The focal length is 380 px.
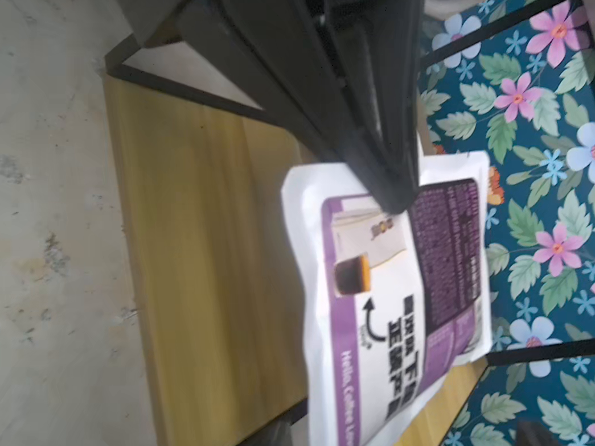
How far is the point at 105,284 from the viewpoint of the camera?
0.983 ft

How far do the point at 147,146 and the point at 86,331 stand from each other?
13.6cm

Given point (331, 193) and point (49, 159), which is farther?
point (49, 159)

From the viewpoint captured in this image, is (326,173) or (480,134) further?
(480,134)

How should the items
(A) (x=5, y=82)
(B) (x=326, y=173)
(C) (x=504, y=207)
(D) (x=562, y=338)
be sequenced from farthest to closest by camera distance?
(C) (x=504, y=207)
(D) (x=562, y=338)
(A) (x=5, y=82)
(B) (x=326, y=173)

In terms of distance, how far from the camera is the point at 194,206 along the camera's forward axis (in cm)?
35.8

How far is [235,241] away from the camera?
37.9 cm

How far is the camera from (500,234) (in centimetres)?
56.3

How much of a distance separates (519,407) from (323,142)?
1.973 feet

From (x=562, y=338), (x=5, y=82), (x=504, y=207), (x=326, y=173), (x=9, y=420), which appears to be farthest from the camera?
(x=504, y=207)

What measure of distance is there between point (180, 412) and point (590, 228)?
0.546m

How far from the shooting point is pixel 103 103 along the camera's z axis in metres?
0.335

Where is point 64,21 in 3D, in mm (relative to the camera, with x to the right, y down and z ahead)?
(-161, -137, 331)

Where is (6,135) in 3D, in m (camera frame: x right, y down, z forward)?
(-0.169, -0.050, 0.286)

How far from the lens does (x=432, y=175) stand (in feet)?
0.461

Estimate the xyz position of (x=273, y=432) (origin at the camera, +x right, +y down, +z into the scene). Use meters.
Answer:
(-0.004, 0.047, 0.095)

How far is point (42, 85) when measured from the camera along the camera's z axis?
30.9cm

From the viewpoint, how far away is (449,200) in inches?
5.76

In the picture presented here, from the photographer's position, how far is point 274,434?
95 millimetres

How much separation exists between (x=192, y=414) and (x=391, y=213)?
0.813 ft

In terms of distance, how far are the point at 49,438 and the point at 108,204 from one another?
5.48 inches

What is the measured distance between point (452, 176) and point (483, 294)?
0.195 ft

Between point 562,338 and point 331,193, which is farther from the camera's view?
point 562,338
